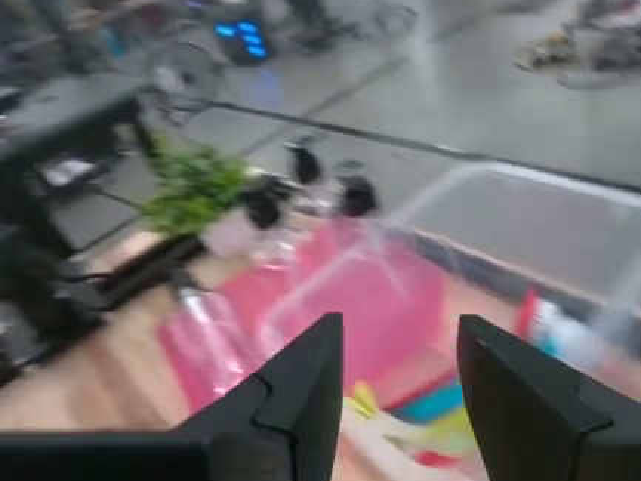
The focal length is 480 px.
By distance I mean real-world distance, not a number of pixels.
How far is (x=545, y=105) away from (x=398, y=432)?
260.1 cm

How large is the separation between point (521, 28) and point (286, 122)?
73.80 inches

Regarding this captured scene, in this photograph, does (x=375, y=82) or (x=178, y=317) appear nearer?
(x=178, y=317)

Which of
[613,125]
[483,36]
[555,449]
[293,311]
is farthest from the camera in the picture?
[483,36]

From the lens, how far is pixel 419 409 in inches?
16.24

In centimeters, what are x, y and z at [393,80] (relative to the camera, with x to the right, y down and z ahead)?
(53.1, -115.7, 347.7)

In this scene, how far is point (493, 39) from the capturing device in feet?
11.36

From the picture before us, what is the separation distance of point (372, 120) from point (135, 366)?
2655 mm

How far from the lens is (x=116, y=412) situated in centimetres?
50.4

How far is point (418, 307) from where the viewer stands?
45.0 centimetres

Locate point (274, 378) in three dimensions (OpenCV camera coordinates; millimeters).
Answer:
(-7, 21, 74)

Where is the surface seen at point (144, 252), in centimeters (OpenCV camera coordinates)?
(-25.1, 1.7, 70.9)

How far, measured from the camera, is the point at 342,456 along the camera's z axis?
1.286 feet

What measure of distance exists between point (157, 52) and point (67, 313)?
3693 millimetres

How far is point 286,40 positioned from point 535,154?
2858 mm

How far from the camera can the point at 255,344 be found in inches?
17.06

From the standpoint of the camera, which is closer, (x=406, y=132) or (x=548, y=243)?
(x=548, y=243)

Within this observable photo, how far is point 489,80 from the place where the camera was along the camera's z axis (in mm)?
3009

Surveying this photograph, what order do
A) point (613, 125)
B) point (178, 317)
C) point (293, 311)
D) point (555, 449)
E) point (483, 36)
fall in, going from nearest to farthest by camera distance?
1. point (555, 449)
2. point (293, 311)
3. point (178, 317)
4. point (613, 125)
5. point (483, 36)

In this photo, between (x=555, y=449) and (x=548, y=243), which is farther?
(x=548, y=243)

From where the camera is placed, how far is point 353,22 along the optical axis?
4433 mm

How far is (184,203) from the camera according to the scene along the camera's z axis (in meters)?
0.64

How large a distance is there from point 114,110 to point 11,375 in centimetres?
77.9
